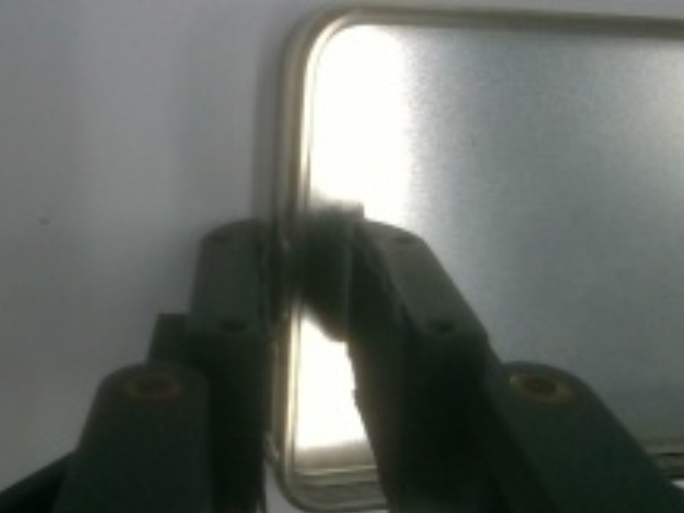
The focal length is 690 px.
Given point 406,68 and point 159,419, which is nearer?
point 159,419

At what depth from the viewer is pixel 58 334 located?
10.2 centimetres

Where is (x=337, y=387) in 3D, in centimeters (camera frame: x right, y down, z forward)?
(-0.1, 2.2, 12.0)

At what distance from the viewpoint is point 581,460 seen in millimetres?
61

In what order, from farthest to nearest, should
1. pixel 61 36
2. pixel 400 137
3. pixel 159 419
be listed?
pixel 400 137, pixel 61 36, pixel 159 419

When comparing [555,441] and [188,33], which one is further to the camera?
[188,33]

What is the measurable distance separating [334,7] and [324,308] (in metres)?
0.04

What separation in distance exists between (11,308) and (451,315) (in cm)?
6.6

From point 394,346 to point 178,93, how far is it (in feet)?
0.16

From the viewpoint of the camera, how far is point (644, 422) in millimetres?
148

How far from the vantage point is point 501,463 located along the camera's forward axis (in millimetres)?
65

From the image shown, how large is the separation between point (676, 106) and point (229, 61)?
0.260 ft

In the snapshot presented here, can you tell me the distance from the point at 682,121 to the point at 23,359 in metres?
0.12

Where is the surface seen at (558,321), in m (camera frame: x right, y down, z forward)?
(0.039, 0.012, 0.133)

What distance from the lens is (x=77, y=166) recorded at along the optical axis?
0.10 meters

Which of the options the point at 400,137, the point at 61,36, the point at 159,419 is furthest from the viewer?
the point at 400,137

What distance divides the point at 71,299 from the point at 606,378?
101 millimetres

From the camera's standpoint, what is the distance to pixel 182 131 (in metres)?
0.10

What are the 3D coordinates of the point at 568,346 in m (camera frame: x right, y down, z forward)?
(0.041, 0.017, 0.136)

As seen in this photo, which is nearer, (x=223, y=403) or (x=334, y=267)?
(x=223, y=403)

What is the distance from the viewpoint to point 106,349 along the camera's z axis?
106 mm

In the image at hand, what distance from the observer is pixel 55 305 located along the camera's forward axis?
10.1 cm

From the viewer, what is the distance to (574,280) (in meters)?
0.13
